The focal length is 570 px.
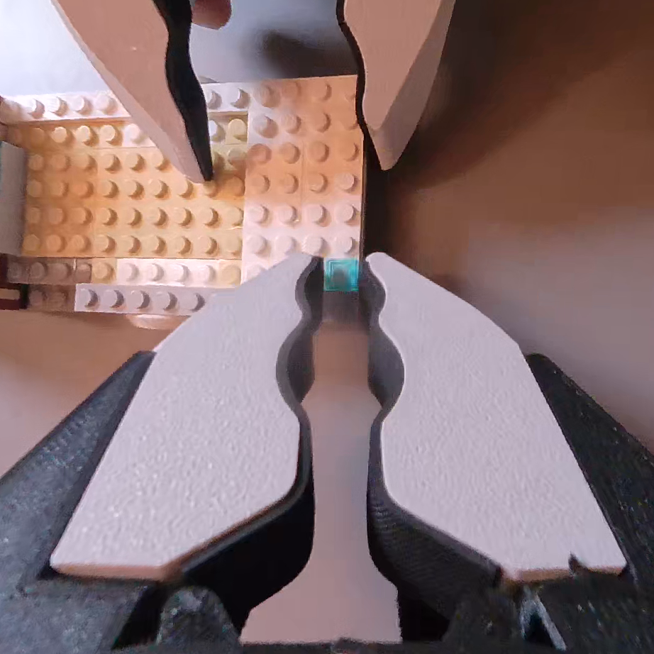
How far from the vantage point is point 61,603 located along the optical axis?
6.2cm

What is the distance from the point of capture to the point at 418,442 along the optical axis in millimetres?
80

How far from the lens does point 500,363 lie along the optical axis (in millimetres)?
93

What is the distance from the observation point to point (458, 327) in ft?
0.332

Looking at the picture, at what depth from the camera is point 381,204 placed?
167 mm

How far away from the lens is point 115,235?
16.8 centimetres
